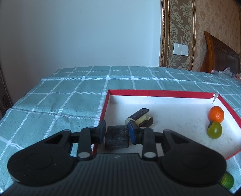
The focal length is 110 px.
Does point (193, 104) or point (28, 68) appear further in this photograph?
point (28, 68)

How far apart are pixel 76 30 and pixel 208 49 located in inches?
48.25

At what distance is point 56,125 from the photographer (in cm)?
19.6

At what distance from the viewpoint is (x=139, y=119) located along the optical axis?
167mm

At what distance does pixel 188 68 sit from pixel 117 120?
0.961m

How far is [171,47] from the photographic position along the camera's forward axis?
716mm

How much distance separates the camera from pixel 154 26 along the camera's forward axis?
2.225ft

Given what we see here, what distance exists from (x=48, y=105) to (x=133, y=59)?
67.0 centimetres

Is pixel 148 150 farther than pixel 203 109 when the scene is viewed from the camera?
No

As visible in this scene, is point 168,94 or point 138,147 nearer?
point 138,147

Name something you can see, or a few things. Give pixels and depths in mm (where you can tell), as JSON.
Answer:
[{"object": "orange mandarin", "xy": [216, 113]}, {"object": "dark cane chunk", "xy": [117, 139], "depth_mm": 138}, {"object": "green fruit", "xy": [214, 132]}]

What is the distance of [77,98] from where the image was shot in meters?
0.285

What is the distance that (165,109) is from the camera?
0.777 feet

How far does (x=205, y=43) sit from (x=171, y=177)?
1381 mm

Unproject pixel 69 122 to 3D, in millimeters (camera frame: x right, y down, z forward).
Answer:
(-96, 55, 207)

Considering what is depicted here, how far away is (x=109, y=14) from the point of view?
23.27 inches

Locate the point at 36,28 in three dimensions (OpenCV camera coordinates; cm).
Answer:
(-54.4, -44.5, 50.1)

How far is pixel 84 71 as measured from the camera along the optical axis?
48.7 cm
